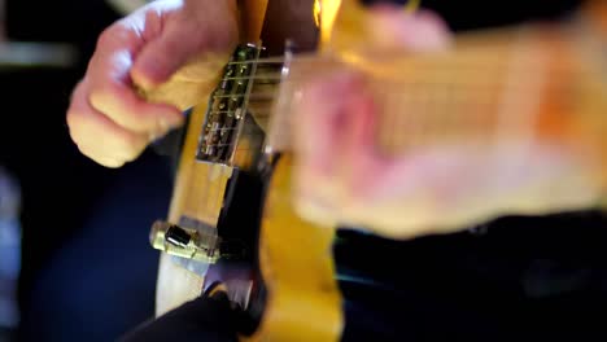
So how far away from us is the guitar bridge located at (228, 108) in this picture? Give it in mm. 611 millimetres, roughly.
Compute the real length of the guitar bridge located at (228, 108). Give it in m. Somewhere around 0.078 metres.
